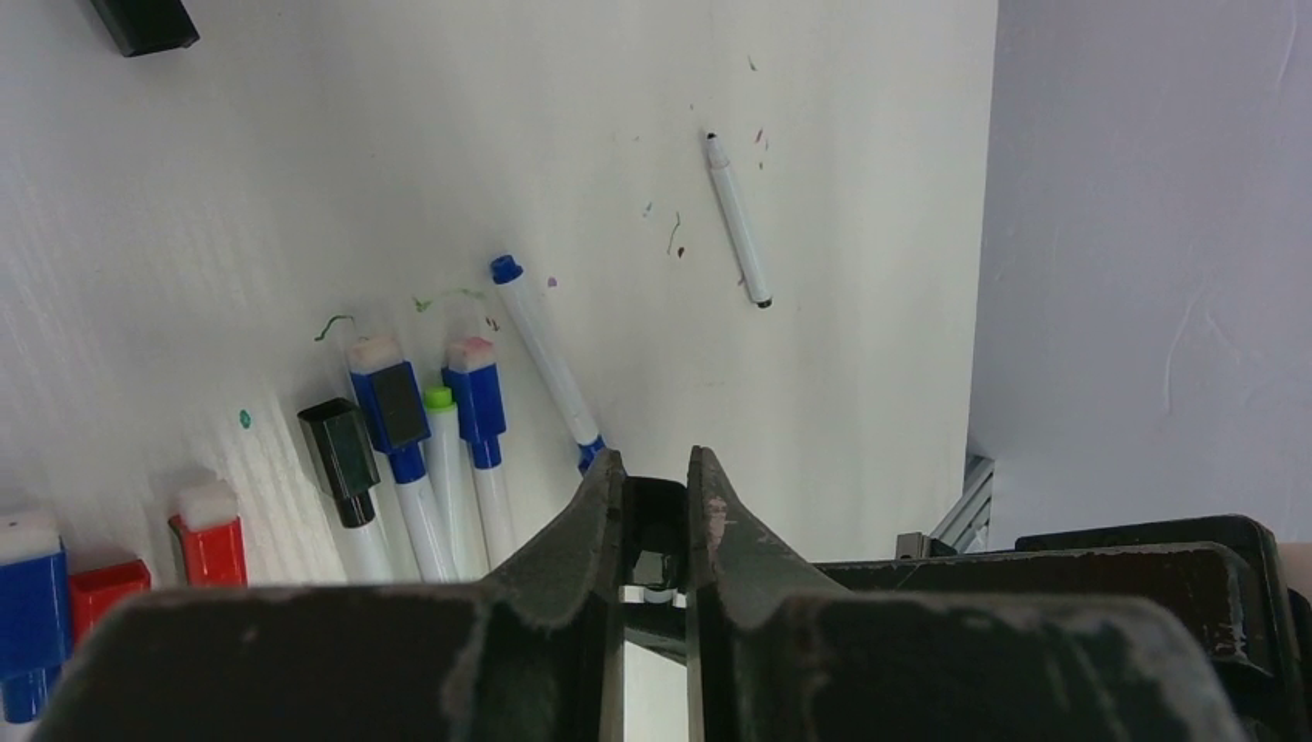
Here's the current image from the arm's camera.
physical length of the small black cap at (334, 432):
3.5 centimetres
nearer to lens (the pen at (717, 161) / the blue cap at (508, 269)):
the blue cap
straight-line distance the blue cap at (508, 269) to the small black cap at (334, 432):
6.8 centimetres
